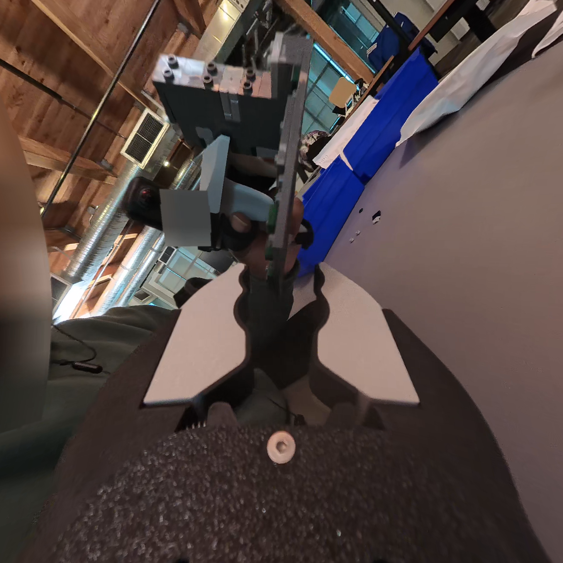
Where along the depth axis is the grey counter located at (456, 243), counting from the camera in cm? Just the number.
22
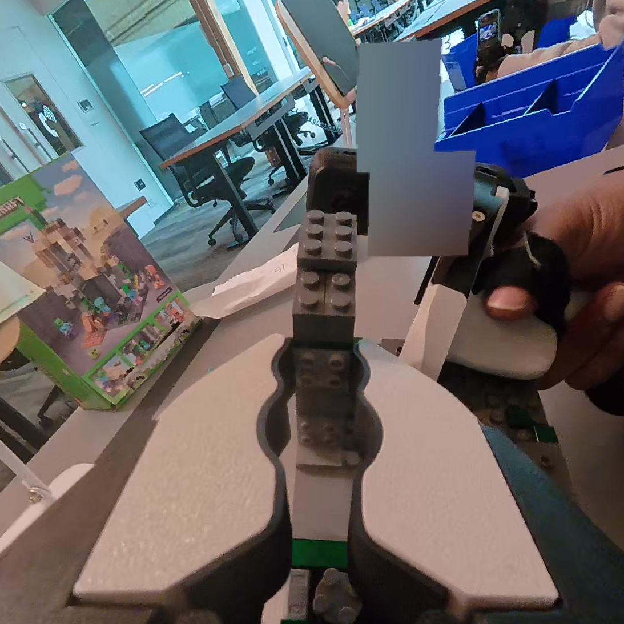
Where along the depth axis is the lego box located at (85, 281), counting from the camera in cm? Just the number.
60
